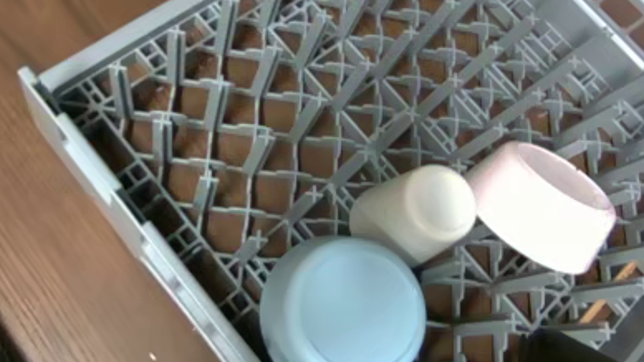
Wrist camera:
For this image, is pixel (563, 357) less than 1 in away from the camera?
no
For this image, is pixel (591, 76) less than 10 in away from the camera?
no
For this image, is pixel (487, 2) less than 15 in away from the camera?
no
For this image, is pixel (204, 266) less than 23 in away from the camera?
yes
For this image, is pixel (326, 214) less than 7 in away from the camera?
no
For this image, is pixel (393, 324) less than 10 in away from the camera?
no
